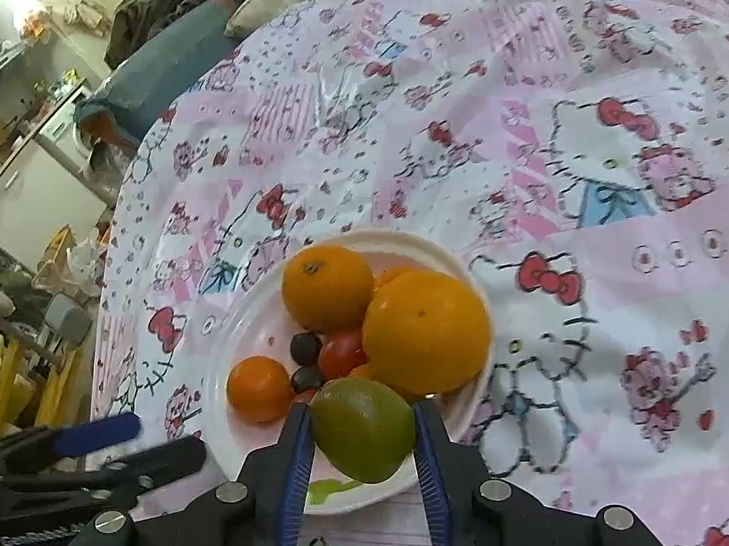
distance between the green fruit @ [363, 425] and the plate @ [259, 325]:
21.7 centimetres.
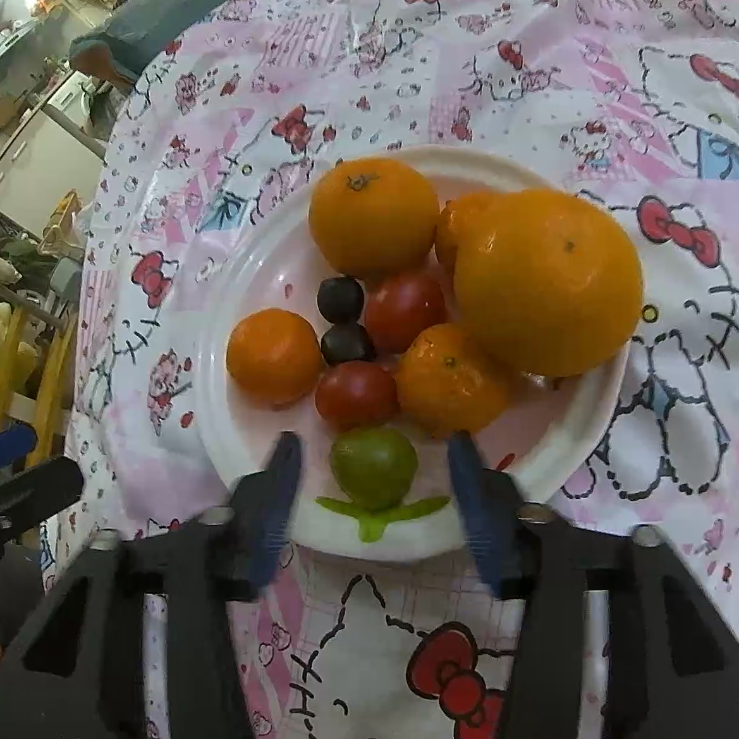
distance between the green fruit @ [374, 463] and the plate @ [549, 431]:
6.2 centimetres.
